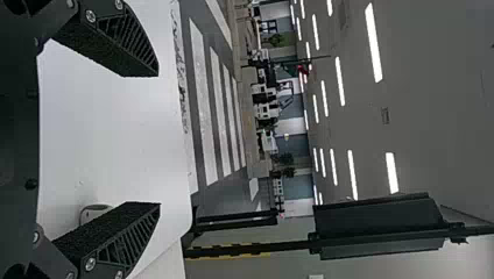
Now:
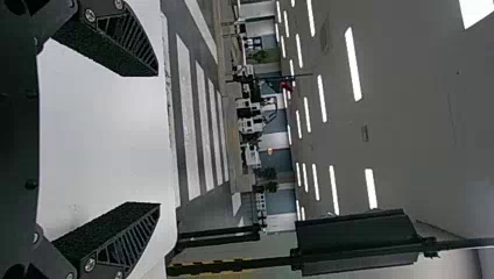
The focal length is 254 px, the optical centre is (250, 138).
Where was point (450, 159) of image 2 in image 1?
[481, 141]
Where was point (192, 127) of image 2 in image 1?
[208, 113]
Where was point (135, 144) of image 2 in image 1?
[146, 124]
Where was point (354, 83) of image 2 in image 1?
[375, 63]
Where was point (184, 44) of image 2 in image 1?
[197, 29]
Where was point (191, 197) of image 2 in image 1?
[209, 182]
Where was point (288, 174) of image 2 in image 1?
[305, 160]
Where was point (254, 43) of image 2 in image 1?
[269, 27]
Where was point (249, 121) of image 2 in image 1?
[265, 107]
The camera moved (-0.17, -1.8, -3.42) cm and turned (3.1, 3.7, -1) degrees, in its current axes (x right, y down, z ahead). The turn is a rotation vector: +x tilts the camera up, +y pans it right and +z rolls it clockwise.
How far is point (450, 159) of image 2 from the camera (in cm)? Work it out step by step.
Match in image 1: (481, 141)
Lens distortion: small
Without the rotation = (481, 141) rotated by (-3.1, -3.7, 1) degrees = (453, 158)
Parallax in x = 453 - 450 = 3 px, too small to triangulate
Depth ≈ 230.9 cm
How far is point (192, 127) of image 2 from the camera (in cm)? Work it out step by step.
Match in image 1: (208, 113)
Lens distortion: small
Without the rotation = (208, 113) rotated by (-3.1, -3.7, 1) degrees = (191, 126)
Parallax in x = 191 - 192 = -1 px, too small to triangulate
Depth ≈ 372.2 cm
